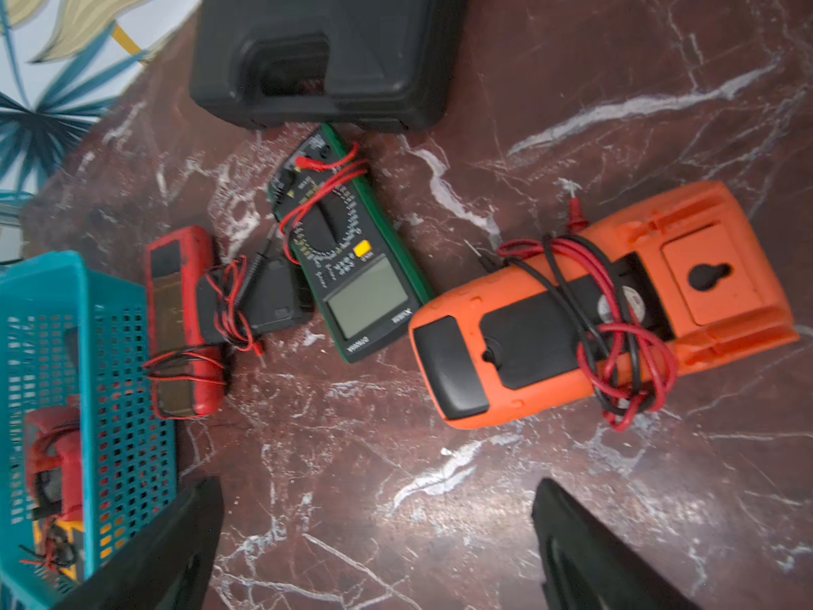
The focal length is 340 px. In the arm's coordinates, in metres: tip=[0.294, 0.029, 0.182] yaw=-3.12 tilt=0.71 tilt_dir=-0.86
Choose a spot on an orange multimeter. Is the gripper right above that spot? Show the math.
Orange multimeter: pixel (595, 307)
Going straight down, the gripper lands at: (471, 407)
Gap right in the image ~ 0.062 m
Gap up in the image ~ 0.055 m
Image right, in the arm's axes = (cos(yaw), sin(yaw)) = (cos(-3.12), sin(-3.12)) = (-1.000, -0.022)
Image up, in the arm's axes = (-sin(yaw), cos(yaw)) = (0.022, -1.000)
Move = gap right * image right + gap up * image up = 0.062 * (-1.000, -0.022) + 0.055 * (0.022, -1.000) = (-0.061, -0.056) m
Target = tip + move = (0.294, 0.029) + (-0.061, -0.056) = (0.233, -0.027) m
Length of the move = sqrt((-0.061)**2 + (-0.056)**2) = 0.083 m
Lined up (within 0.02 m)? 0.083 >= 0.02, so no
